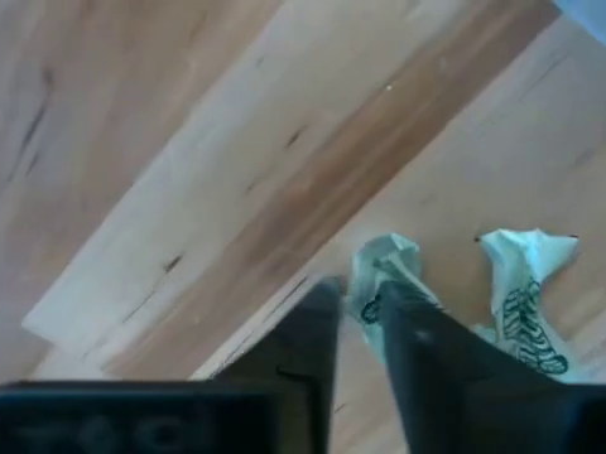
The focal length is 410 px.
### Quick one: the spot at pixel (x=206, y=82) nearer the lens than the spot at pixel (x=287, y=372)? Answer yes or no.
no

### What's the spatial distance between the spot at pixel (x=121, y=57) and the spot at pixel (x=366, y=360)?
About 9.8 cm apart.

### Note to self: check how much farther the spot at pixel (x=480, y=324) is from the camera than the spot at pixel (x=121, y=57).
The gap is 2.8 cm.

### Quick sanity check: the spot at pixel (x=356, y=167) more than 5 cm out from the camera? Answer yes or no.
yes

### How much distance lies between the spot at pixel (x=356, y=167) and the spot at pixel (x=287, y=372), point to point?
Roughly 5.2 cm.

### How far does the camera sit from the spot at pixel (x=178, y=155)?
9.4 cm or so.

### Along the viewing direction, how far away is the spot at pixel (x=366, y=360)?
11.9 cm.

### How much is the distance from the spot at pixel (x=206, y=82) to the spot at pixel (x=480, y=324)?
It comes to 9.6 cm.

